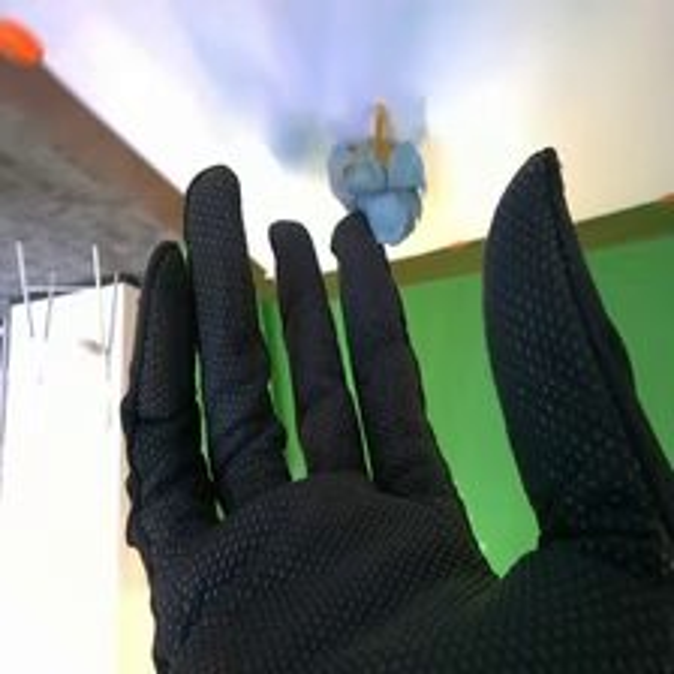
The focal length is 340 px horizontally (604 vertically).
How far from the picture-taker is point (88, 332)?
202.9cm

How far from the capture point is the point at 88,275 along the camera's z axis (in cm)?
201.0

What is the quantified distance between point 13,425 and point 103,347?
23.89 inches

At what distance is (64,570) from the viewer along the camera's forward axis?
188.8cm

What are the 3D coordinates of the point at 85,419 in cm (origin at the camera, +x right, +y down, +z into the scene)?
(-148.9, 28.0, 197.1)

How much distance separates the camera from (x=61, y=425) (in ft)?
6.51

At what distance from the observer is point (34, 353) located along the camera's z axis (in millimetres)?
2045

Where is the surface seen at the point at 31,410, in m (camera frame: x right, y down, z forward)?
(-1.848, 0.256, 2.017)

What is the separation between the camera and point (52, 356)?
2.04 metres

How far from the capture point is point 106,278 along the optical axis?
2.06 meters

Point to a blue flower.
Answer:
(380,185)

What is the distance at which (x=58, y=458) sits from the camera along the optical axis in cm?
196.5

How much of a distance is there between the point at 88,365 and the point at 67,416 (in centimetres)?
20.2

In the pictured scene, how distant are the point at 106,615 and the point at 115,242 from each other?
1.15 metres
